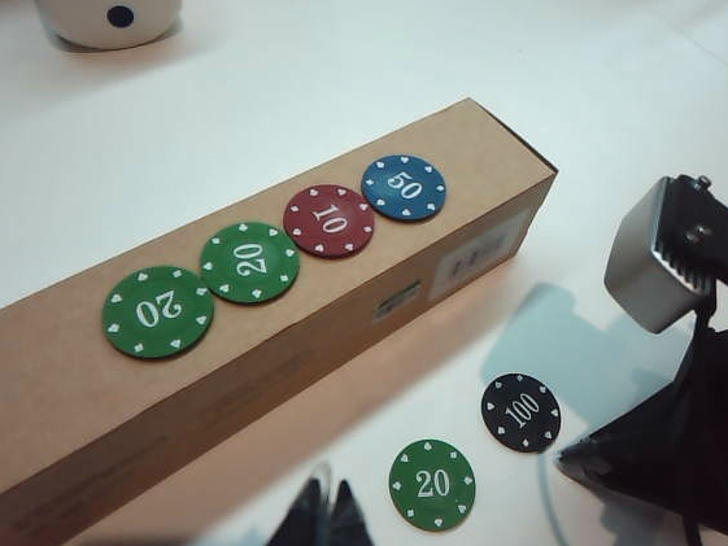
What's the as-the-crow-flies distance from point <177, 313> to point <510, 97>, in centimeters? 29.3
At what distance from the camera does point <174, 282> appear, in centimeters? 22.7
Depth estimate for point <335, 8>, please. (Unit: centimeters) 44.8
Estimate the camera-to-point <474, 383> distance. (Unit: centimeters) 29.2
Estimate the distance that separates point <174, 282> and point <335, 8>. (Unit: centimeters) 30.5
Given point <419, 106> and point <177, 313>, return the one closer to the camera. point <177, 313>
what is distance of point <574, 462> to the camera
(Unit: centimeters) 26.5
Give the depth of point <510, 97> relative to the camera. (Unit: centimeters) 41.3
